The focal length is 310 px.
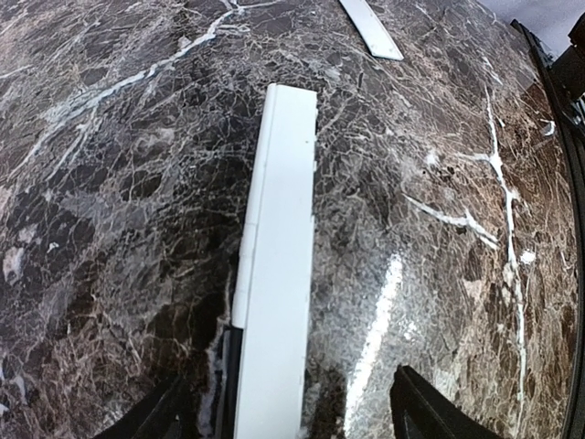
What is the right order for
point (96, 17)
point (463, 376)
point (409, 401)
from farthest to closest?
point (96, 17) → point (463, 376) → point (409, 401)

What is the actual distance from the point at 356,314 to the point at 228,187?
77 mm

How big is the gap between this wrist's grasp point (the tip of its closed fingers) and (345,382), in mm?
32

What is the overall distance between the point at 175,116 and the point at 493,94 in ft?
0.884

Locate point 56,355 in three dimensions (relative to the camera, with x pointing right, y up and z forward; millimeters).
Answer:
(-89, -52, 92)

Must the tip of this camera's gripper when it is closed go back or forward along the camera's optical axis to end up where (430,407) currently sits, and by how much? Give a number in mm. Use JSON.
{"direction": "back", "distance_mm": 27}

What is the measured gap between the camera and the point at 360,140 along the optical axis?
0.535 ft

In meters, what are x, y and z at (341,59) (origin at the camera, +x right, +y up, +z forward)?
(0.038, 0.108, 0.189)

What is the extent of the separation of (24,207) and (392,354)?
0.585 feet

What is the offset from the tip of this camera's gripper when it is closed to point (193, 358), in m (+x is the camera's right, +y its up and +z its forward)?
(-0.036, 0.003, 0.013)

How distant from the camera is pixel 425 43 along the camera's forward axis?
23.3 cm

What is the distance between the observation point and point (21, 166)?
0.115 metres

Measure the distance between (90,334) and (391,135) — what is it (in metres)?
0.180

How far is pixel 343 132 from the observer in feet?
0.535

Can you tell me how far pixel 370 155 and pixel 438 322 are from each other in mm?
92

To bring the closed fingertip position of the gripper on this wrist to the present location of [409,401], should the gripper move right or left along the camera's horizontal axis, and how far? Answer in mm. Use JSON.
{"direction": "right", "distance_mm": 31}

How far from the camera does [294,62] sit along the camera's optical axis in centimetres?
17.8

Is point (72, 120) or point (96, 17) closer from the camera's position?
point (72, 120)

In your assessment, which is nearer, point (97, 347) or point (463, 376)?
point (97, 347)

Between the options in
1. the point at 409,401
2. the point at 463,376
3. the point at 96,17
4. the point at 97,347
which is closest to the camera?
the point at 409,401

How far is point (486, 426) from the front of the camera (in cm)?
11.5

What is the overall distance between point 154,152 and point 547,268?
0.833 ft

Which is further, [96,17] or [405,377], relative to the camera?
[96,17]

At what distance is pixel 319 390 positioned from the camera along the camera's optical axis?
110 millimetres

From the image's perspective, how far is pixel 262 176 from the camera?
0.108m

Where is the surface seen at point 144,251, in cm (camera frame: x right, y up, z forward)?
(-5.6, -1.2, 11.7)

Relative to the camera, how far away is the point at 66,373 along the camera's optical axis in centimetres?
9.0
